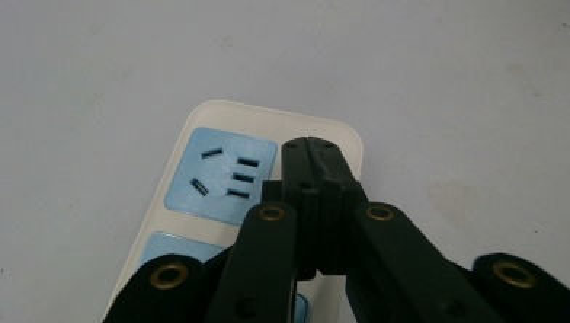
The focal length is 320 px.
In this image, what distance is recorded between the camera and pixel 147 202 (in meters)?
0.140

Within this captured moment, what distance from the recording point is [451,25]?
0.179 metres

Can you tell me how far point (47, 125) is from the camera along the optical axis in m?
0.159

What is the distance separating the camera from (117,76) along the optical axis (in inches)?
6.72

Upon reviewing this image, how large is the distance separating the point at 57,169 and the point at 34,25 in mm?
104

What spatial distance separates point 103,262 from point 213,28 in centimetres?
13.4

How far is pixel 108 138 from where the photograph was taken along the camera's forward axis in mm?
155

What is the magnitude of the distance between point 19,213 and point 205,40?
12.4 cm

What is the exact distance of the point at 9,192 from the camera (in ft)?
0.473

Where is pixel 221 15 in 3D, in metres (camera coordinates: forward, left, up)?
(0.187, 0.037, 0.086)

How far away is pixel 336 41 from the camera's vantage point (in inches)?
6.88

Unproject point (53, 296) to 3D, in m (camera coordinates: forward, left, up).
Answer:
(0.125, 0.093, -0.054)

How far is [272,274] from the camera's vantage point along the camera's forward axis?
55mm

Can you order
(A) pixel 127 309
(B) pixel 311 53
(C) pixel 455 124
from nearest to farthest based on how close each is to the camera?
(A) pixel 127 309 < (C) pixel 455 124 < (B) pixel 311 53

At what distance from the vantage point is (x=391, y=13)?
18.3 cm

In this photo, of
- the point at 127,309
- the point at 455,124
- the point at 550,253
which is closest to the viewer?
the point at 127,309

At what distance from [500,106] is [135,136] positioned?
0.180 meters

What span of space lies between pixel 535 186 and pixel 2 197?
9.42 inches

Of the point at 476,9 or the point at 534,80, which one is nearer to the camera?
the point at 534,80

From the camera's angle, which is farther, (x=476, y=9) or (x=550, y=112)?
(x=476, y=9)

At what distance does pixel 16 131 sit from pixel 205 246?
12.9cm

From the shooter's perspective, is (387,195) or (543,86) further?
(543,86)

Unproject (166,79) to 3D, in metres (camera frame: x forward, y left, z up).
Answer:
(0.169, 0.063, 0.044)
